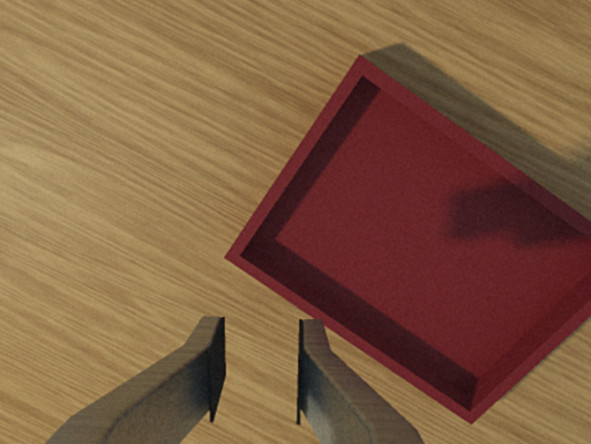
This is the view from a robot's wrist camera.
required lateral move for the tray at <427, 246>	right
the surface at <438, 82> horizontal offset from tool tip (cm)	7.7 right
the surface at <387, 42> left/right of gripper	right
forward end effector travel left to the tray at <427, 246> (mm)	86
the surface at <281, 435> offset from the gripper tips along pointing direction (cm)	10.5
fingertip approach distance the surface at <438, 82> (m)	0.085
